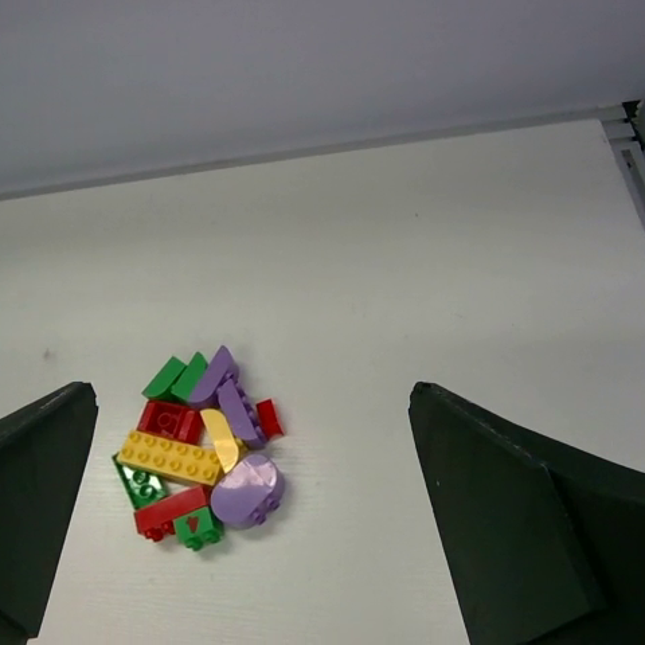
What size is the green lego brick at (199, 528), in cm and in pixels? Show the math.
Physical size ≈ 3.6 cm
Edges: (178, 538), (218, 521)
Apparent size = √((218 - 178)² + (538 - 521)²) = 43 px
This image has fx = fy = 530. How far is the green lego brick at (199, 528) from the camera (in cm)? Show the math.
Distance from the camera = focal length · physical size / apparent size = 530 · 3.6 / 43 = 44.4 cm
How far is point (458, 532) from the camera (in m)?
0.113
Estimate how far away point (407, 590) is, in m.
0.393
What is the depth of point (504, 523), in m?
0.091
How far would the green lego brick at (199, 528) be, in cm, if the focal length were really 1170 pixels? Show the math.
Distance from the camera = focal length · physical size / apparent size = 1170 · 3.6 / 43 = 98.0 cm
